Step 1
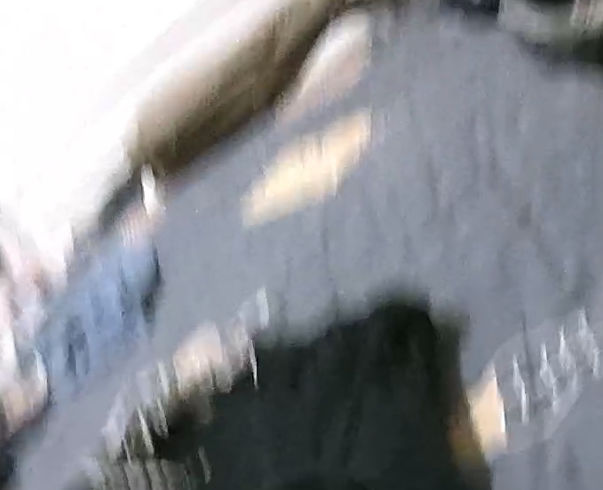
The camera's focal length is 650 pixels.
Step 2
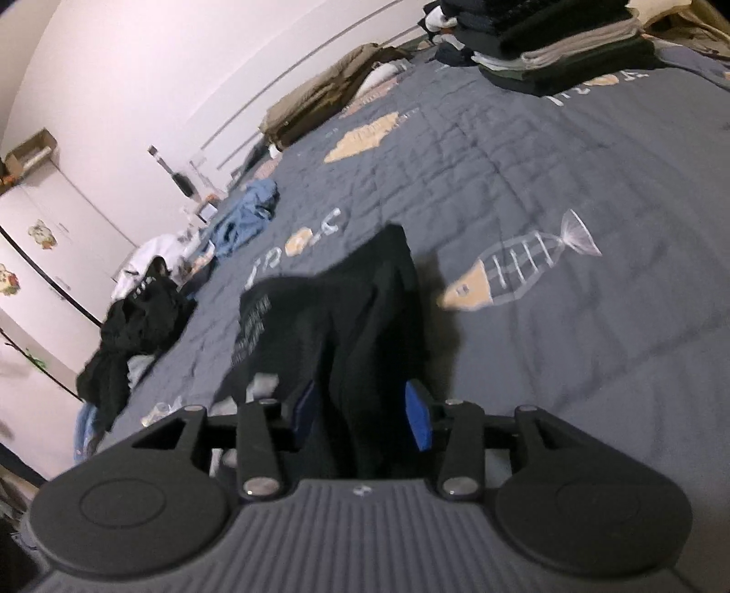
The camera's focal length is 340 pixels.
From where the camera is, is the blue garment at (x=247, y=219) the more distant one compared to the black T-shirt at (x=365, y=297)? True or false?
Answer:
True.
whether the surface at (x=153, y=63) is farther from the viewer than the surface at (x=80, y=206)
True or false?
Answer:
False.
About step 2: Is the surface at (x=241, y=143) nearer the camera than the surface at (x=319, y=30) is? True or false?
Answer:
False.
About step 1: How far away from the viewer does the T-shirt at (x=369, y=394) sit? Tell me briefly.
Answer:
31.9 cm.
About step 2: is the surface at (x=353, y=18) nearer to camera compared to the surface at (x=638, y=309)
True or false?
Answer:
False.
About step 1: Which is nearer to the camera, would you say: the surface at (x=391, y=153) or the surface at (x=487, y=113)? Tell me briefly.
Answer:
Looks like the surface at (x=487, y=113).
